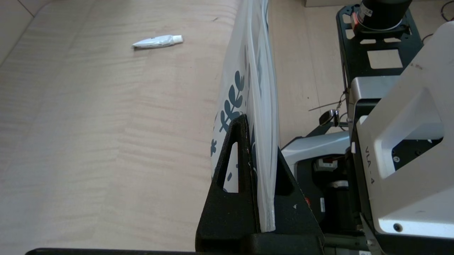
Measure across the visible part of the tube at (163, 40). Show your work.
True size ≈ 7.6 cm
Endpoints: (132, 46), (182, 38)
Apparent size = √((182 - 132)² + (46 - 38)²) = 51 px
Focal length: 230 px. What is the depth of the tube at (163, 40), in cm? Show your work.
Depth = focal length · true size / apparent size = 230 · 7.6 / 51 = 34.3 cm
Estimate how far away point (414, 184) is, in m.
0.239
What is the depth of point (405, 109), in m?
0.273
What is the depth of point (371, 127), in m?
0.363
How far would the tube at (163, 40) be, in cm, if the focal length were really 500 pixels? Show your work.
Depth = focal length · true size / apparent size = 500 · 7.6 / 51 = 74.5 cm
